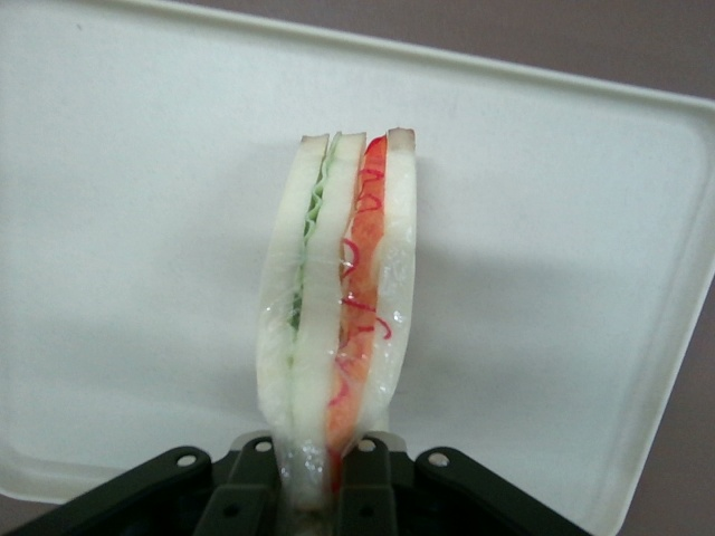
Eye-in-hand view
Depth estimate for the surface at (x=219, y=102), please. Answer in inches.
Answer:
8.2 in
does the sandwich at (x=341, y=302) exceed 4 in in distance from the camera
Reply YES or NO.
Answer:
YES
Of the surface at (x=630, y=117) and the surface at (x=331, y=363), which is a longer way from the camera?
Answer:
the surface at (x=630, y=117)
